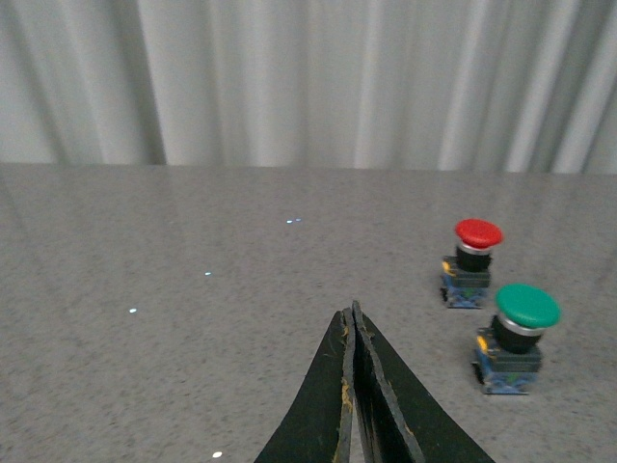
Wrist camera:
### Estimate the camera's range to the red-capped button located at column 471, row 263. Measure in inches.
12.8

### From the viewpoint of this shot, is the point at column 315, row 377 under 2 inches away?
no

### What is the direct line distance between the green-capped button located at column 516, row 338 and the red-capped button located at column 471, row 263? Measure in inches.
3.7

